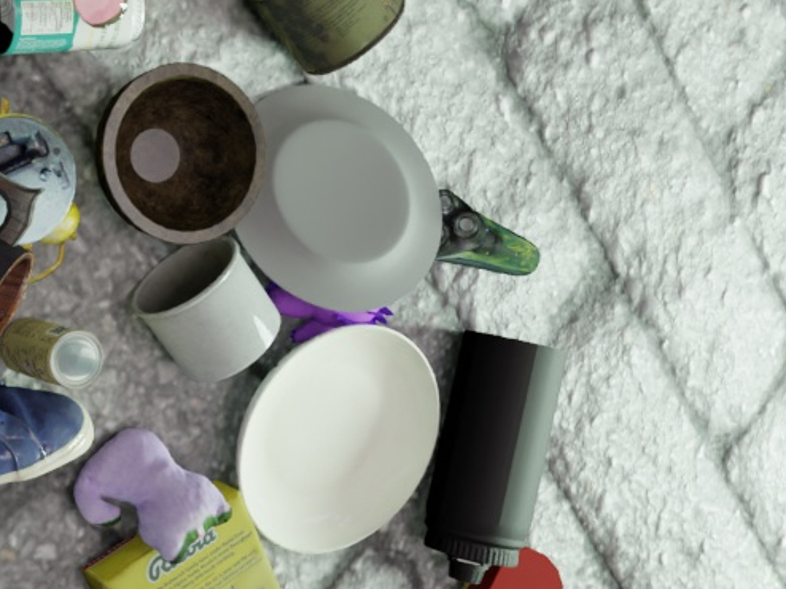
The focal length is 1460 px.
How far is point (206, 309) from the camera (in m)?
0.990
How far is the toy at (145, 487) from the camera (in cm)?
100.5
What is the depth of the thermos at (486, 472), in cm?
118.0
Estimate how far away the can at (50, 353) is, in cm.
94.8
